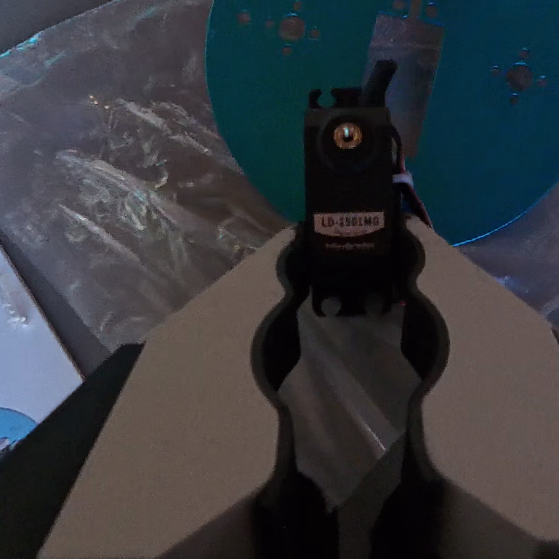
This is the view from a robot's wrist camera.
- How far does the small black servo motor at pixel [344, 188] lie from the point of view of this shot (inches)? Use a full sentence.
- From where the picture was taken, the small black servo motor at pixel [344, 188] is about 5.0 in away.
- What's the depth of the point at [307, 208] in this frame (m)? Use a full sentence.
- The point at [307, 208] lies at roughly 0.127 m from the camera.
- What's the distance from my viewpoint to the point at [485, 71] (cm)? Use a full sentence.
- Measured from the camera, the point at [485, 71] is 16.8 cm away.
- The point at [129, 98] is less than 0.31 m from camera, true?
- Yes.
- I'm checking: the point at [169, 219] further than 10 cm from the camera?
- Yes.
